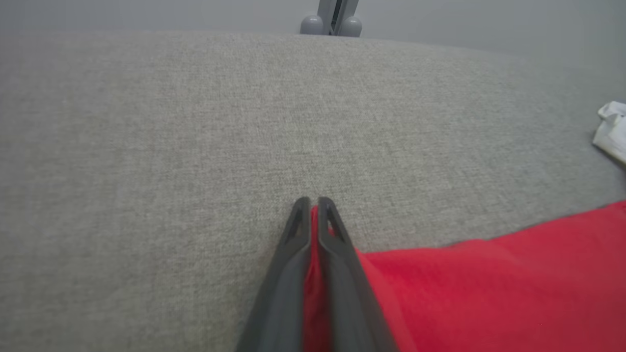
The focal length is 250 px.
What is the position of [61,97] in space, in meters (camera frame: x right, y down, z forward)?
(-0.120, -0.038, 0.117)

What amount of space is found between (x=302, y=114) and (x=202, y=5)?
1.241 feet

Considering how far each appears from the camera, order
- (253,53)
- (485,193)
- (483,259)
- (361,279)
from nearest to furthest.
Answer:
(361,279) < (483,259) < (485,193) < (253,53)

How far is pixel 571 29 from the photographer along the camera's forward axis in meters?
0.54

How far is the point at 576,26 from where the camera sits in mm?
529

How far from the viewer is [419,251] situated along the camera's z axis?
0.321ft

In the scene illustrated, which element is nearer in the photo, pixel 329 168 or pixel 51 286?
pixel 51 286

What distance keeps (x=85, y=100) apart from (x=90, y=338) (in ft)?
0.35

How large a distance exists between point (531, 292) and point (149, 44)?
235 millimetres

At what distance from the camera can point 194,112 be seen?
0.12 m

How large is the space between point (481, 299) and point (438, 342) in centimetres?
2.5

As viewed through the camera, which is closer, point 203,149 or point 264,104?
point 203,149

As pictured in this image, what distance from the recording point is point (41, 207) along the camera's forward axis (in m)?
0.09

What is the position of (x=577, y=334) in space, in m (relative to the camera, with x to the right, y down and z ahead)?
(0.104, 0.062, 0.087)

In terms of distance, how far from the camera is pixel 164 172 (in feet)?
0.34

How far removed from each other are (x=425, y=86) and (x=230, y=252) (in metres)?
0.17

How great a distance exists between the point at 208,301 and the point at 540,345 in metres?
0.12

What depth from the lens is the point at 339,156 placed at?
123 millimetres

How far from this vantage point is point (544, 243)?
0.361ft

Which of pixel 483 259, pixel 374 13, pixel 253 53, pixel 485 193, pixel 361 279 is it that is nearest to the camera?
pixel 361 279

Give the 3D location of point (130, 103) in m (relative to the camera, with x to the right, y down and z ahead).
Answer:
(-0.088, -0.035, 0.121)

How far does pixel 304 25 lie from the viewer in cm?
44.4
